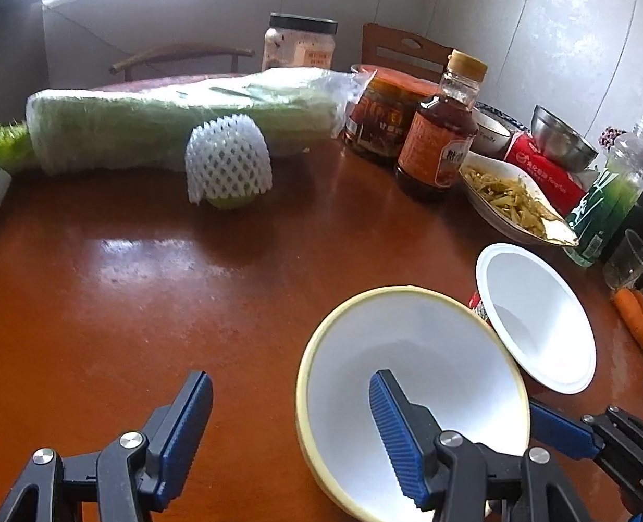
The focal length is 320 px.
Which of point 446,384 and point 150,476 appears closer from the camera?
point 150,476

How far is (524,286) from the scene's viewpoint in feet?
0.66

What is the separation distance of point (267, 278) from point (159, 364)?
0.09 m

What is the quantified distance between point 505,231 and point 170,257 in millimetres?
308

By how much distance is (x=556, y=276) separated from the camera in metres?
0.19

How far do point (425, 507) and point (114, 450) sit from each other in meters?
0.08

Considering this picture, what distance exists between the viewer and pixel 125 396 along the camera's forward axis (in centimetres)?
12.7

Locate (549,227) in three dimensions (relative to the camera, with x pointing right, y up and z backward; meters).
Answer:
(0.281, 0.048, -0.319)

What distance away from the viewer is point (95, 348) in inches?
5.44

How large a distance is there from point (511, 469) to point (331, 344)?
0.09 m

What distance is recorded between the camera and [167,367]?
0.14 metres

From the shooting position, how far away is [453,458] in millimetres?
65

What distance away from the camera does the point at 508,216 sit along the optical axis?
298mm

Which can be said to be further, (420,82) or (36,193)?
(420,82)

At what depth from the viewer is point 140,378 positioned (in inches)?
5.34

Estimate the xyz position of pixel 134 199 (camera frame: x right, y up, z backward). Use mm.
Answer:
(-149, 53, -224)

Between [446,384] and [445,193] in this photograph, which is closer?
[446,384]

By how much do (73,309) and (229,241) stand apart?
115 millimetres

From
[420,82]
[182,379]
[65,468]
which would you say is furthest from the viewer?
[420,82]

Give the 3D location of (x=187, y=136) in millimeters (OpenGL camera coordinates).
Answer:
(-101, 99, -219)

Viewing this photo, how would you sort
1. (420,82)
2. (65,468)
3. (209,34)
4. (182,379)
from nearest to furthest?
1. (65,468)
2. (182,379)
3. (420,82)
4. (209,34)

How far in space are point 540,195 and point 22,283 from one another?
551 mm

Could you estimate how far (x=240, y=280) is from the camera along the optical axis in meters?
0.19
